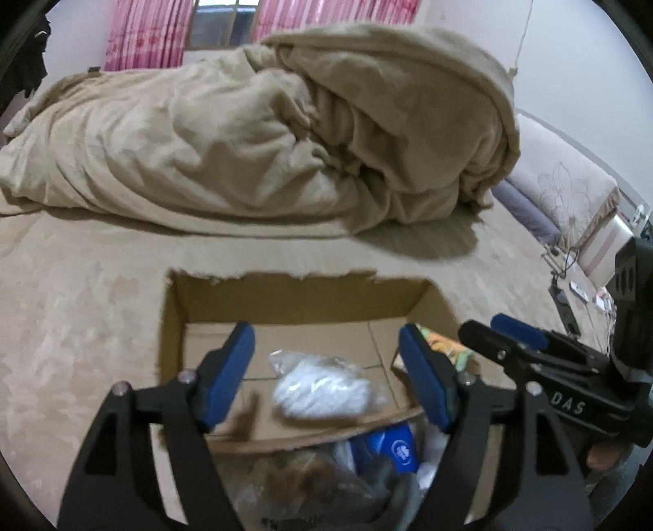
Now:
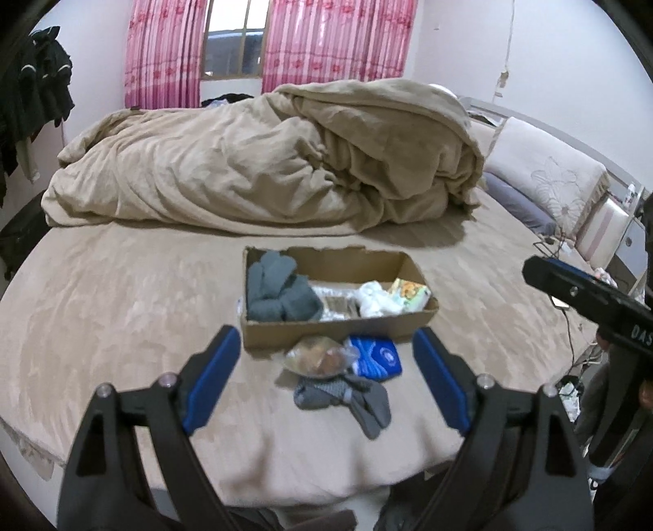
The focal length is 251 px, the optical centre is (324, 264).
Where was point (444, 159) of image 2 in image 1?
[482, 146]
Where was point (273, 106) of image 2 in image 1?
[251, 60]
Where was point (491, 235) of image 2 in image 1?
[502, 242]
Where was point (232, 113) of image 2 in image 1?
[199, 70]
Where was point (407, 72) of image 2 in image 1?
hidden
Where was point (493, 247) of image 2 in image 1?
[506, 259]
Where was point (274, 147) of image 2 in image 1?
[239, 102]
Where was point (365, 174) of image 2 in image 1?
[370, 153]
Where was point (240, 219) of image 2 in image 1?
[186, 209]
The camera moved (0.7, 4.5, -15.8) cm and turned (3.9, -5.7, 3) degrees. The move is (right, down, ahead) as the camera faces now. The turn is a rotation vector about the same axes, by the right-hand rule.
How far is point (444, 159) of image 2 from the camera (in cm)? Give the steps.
In image 1: (482, 146)
Lens distortion: too large to triangulate
Depth ~ 42.1 cm
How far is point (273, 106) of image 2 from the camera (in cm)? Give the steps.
In image 1: (251, 60)
Lens distortion: too large to triangulate
Depth ~ 55.4 cm
